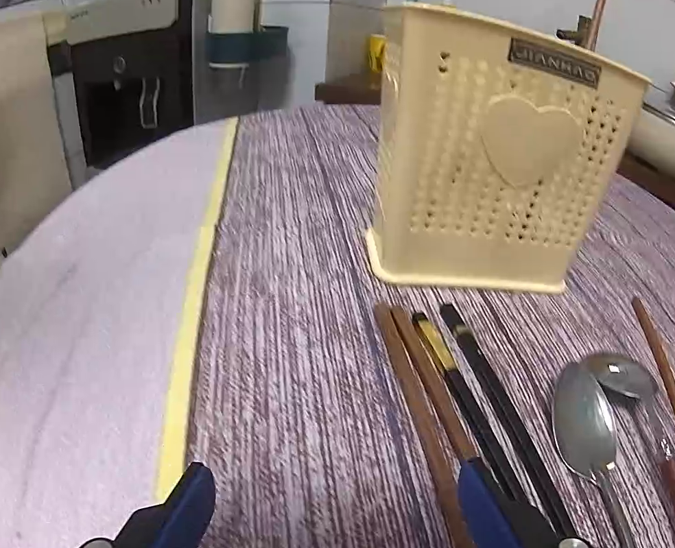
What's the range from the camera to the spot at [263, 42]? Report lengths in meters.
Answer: 0.693 m
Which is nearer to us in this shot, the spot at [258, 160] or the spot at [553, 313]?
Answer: the spot at [553, 313]
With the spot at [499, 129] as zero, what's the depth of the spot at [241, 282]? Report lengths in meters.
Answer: 0.047 m
